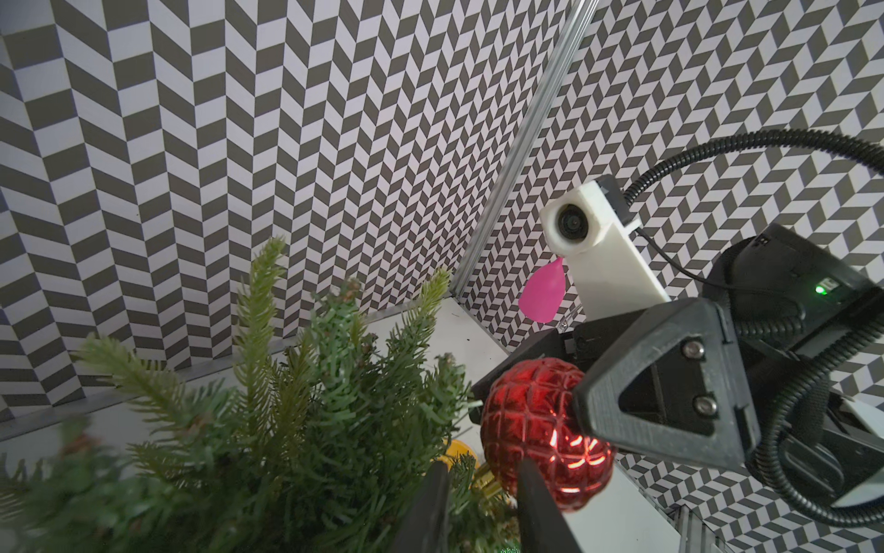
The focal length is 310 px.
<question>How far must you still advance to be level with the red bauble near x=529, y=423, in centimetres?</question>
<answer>2.2 centimeters.</answer>
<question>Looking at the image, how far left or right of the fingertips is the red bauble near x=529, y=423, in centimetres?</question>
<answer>Right 2.6 centimeters.</answer>
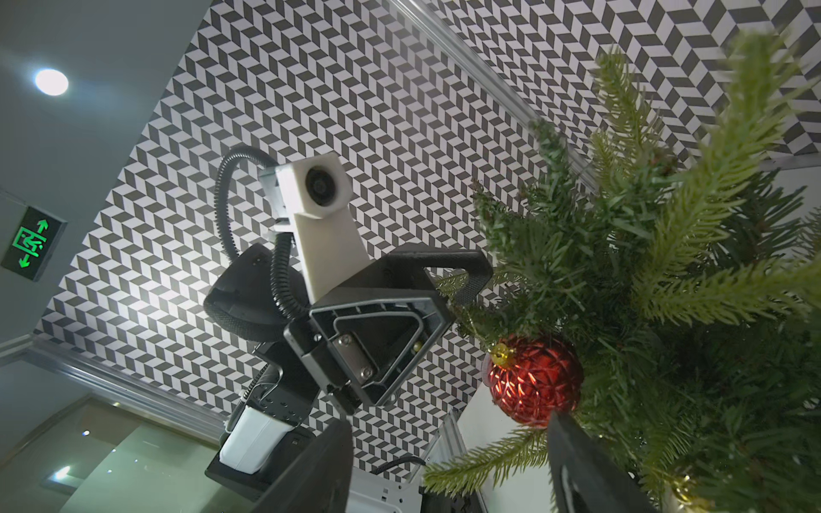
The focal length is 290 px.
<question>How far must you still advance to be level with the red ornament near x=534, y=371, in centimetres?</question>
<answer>4.8 centimeters.</answer>
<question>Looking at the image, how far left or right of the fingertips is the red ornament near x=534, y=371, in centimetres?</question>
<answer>Right 5.3 centimeters.</answer>
